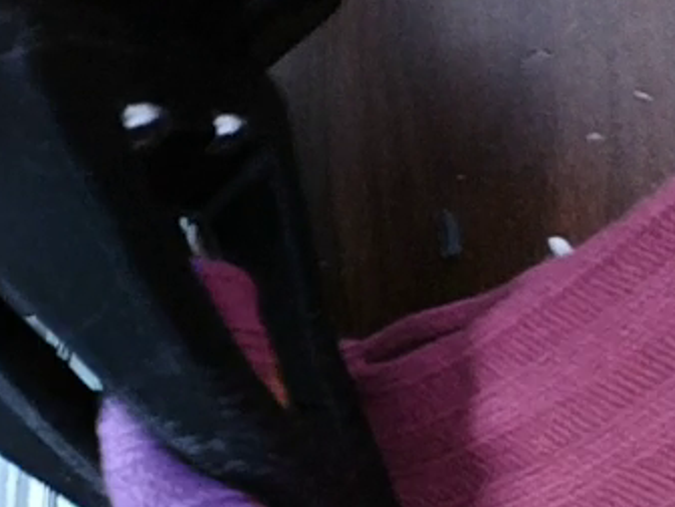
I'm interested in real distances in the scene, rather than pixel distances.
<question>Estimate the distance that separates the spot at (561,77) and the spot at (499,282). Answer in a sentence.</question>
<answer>Measured in 3D, the distance from the spot at (561,77) to the spot at (499,282) is 3.7 centimeters.</answer>
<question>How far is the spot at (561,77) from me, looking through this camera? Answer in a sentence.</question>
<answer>The distance between the lens and the spot at (561,77) is 10.9 centimeters.</answer>
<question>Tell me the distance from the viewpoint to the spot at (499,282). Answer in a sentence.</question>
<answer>The camera sees the spot at (499,282) at a depth of 10.5 centimeters.</answer>
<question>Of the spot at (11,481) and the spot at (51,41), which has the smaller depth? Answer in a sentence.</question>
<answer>Looking at the spot at (11,481) and the spot at (51,41), the camera sits closer to the spot at (51,41).</answer>
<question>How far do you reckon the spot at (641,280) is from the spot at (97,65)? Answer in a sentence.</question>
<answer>The straight-line distance between the spot at (641,280) and the spot at (97,65) is 6.6 centimeters.</answer>
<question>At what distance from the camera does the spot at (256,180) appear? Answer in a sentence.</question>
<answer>The spot at (256,180) appears at a camera distance of 10.6 centimeters.</answer>
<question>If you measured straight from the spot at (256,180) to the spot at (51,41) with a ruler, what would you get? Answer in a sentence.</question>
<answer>Measured point to point, the spot at (256,180) and the spot at (51,41) are 4.7 centimeters apart.</answer>
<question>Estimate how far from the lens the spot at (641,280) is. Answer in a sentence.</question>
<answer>Looking through the camera, the spot at (641,280) is about 7.6 centimeters away.</answer>
